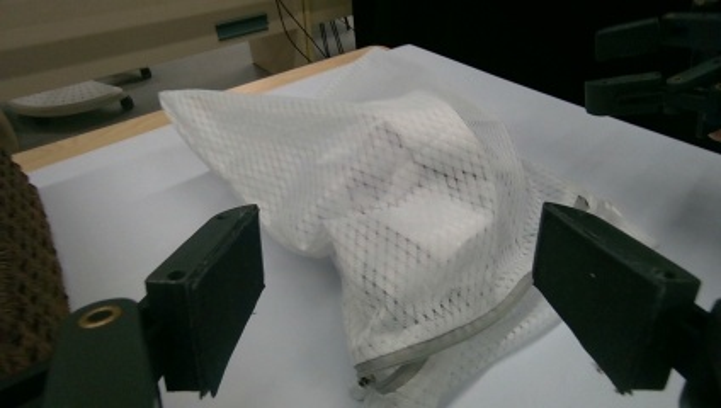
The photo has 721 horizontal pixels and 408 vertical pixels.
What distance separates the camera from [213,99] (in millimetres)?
296

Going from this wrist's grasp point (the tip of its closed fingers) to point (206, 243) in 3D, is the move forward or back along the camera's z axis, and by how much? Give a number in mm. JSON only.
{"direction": "back", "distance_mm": 35}

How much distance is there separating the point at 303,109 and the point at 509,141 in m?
0.151

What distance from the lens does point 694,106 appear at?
0.215 meters

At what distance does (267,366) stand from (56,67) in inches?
53.77

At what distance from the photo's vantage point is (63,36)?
109.4 cm

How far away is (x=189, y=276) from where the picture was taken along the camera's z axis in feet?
0.218

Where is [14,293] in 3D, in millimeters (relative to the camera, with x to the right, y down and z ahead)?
(-172, 44, 183)

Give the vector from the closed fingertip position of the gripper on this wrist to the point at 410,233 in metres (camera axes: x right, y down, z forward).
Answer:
(0.019, 0.009, 0.096)

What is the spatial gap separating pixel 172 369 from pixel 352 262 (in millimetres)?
136

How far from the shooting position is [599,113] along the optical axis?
0.780 ft

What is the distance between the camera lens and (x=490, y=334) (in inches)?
9.03

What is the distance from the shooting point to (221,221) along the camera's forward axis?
89 mm

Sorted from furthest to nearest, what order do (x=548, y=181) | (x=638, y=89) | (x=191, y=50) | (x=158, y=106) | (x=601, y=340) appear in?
(x=158, y=106)
(x=191, y=50)
(x=548, y=181)
(x=638, y=89)
(x=601, y=340)

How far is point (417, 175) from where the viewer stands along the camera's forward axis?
23.9 cm

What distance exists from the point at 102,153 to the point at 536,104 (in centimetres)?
48.8

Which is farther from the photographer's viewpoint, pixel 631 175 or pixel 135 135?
pixel 135 135

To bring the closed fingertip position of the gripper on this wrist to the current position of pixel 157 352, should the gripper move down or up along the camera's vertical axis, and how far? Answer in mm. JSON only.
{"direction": "down", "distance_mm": 19}

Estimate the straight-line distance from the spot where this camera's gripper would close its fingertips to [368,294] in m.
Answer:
0.091

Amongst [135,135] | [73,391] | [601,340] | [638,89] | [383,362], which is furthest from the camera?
[135,135]

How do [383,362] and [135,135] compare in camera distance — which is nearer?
[383,362]

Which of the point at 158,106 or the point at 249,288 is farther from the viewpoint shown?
the point at 158,106

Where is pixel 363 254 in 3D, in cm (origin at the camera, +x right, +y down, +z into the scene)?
(0.1, 2.7, 20.2)

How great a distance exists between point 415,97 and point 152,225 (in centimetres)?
23.3

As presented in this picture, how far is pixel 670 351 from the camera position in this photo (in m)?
0.065

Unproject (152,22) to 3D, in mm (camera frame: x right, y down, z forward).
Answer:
(-689, -599, 1208)

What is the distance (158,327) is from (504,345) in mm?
210
